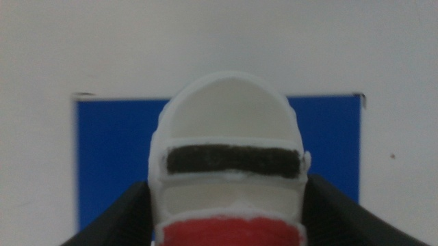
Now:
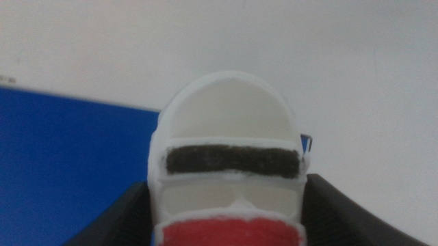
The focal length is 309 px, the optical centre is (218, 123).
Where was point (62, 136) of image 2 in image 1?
[137, 137]
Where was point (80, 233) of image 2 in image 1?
on the gripper
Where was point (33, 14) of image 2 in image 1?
[90, 33]
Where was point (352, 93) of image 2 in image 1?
[402, 43]
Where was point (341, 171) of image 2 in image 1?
[404, 124]
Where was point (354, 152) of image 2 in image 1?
[414, 102]
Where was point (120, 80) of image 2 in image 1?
[176, 78]
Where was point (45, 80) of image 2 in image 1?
[113, 90]
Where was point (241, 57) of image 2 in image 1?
[283, 32]
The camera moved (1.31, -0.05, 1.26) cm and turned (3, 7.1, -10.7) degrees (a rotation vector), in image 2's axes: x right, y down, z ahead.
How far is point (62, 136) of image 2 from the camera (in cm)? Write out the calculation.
In image 1: (137, 137)
Lens distortion: small
With the camera's turn undone = (137, 137) rotated by (-3, -7.1, 10.7) degrees = (92, 134)
Parallax in x = 92 - 62 = 30 px
Pixels from centre = 92 - 218 = -126 px
Depth = (focal length · move right - pixels from centre · move ahead) / parallax = (309 · 1.31 - (-126) · 1.26) / 30 = (404.79 - (-158.76)) / 30 = 563.55 / 30 = 18.8 cm
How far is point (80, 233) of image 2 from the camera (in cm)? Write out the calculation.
In image 1: it moves with the camera, so can't triangulate
Estimated depth ≈ 8.3 cm
